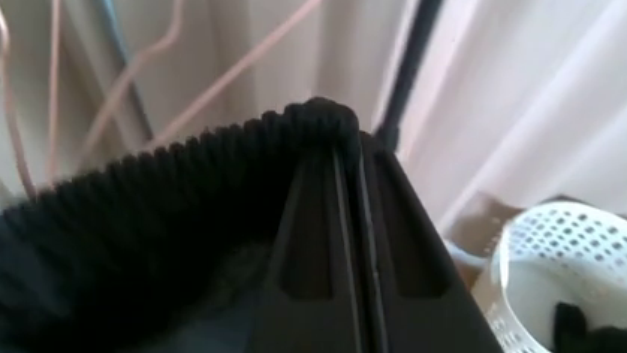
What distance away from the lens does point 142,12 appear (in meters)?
0.649

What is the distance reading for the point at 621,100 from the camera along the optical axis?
2.461 feet

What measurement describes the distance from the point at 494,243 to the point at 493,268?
0.723ft

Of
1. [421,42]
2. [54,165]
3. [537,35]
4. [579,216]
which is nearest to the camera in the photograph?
[421,42]

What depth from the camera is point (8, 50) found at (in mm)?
723

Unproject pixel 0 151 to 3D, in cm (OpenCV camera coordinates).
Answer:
(-66.3, -5.2, 102.1)

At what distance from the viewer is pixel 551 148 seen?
2.950 feet

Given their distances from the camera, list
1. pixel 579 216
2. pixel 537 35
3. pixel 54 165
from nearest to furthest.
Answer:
1. pixel 537 35
2. pixel 54 165
3. pixel 579 216

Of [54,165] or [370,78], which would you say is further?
[54,165]

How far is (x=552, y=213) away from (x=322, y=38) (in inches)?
28.68

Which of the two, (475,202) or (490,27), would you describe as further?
(475,202)

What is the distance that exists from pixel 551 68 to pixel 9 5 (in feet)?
2.534

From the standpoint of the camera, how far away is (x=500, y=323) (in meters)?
1.025

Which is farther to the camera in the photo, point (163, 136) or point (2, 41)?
point (163, 136)

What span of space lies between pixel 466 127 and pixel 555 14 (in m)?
0.277

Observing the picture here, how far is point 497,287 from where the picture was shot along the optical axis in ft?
3.275

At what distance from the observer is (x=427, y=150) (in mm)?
984

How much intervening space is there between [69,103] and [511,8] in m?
0.750

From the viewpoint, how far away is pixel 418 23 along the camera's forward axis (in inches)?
15.75

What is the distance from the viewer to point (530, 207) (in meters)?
1.081

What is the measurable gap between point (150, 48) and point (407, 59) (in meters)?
0.425

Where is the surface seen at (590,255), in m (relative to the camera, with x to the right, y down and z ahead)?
(0.687, 0.195, 1.211)

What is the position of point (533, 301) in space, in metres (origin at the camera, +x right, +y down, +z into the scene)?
(0.587, 0.333, 1.304)
